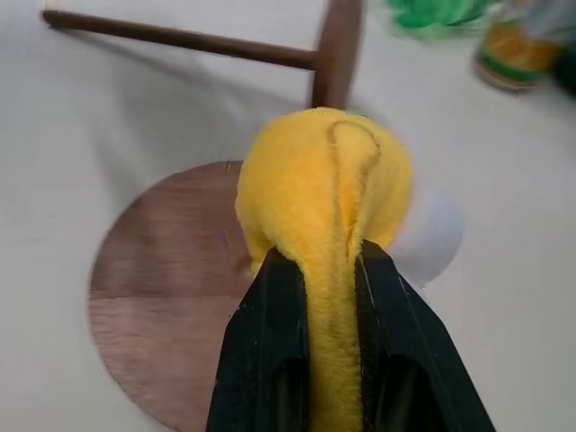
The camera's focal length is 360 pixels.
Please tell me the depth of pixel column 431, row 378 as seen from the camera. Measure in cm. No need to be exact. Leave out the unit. 6
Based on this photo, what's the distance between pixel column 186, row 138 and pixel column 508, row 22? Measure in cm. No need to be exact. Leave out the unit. 30
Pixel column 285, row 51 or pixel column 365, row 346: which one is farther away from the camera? pixel column 285, row 51
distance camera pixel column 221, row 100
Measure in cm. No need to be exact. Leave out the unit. 26
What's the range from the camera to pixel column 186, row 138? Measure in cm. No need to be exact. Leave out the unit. 23
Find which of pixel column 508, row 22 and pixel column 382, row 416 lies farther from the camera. pixel column 508, row 22
